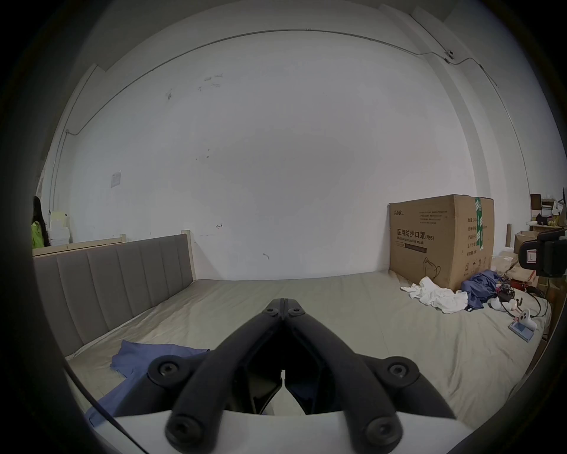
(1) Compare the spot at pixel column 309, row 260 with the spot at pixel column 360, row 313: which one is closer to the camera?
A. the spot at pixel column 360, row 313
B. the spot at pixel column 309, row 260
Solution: A.
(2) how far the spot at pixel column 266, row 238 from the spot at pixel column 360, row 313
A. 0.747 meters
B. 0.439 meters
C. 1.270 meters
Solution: A.
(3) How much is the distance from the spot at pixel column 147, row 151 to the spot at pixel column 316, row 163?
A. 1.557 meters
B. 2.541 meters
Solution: A.
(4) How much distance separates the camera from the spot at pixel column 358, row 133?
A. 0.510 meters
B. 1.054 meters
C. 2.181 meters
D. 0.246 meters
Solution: B.
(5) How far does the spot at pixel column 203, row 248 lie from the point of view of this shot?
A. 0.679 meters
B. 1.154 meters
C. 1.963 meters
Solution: B.
